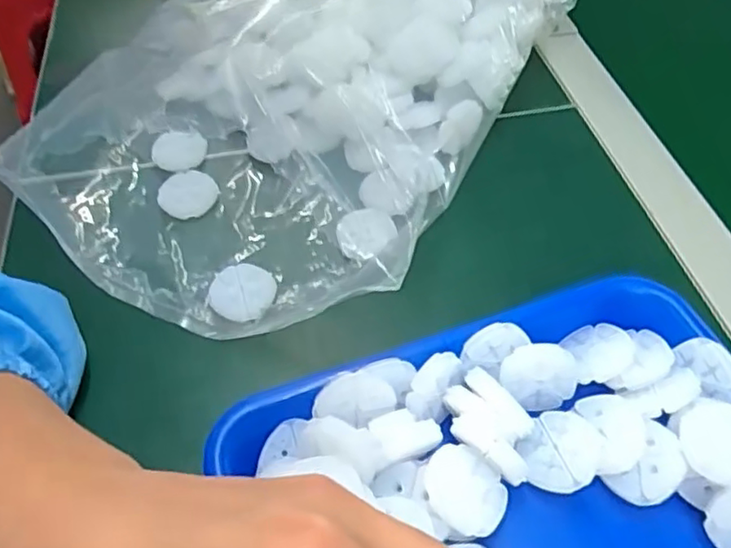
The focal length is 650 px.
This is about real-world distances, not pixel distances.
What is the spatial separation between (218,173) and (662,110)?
0.406 meters

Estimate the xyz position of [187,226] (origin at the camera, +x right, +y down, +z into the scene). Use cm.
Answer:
(-11.4, -3.0, 40.9)

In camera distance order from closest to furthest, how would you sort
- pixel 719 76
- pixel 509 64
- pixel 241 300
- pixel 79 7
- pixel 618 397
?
pixel 618 397 → pixel 241 300 → pixel 509 64 → pixel 719 76 → pixel 79 7

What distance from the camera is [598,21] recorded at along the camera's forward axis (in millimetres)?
525

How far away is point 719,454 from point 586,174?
225 mm

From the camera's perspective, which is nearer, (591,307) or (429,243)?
(591,307)

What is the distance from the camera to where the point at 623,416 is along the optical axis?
297 millimetres

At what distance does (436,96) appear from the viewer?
0.443 metres

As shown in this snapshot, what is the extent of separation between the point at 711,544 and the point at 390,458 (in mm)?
136

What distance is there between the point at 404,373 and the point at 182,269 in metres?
0.156

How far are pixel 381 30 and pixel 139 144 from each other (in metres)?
0.193

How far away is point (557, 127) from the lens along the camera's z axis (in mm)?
458

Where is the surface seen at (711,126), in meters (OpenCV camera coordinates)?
(0.312, -0.134, 0.593)

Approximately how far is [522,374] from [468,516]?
2.84 inches

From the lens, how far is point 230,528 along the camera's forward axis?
0.185m

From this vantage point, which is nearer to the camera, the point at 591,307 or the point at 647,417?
the point at 647,417

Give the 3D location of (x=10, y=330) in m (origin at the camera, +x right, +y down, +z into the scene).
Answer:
(-0.164, 0.026, 0.296)

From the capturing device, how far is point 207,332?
0.356m

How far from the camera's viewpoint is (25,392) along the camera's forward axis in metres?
0.274

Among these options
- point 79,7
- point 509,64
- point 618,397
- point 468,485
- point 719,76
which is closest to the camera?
point 468,485

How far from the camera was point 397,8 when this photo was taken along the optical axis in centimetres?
45.8

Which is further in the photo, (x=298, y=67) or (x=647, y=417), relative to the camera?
(x=298, y=67)

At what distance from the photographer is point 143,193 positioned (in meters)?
0.429
